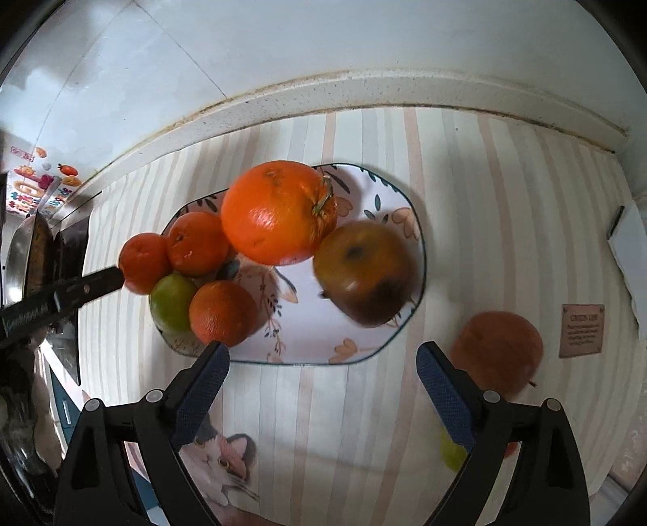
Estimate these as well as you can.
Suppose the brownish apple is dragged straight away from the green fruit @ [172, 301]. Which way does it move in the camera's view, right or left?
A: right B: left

A

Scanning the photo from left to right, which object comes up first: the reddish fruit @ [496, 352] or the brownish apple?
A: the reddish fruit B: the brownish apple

B

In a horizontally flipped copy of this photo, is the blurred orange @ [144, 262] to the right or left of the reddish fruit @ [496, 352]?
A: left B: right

B

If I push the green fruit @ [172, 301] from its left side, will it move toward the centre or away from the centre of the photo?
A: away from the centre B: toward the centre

B

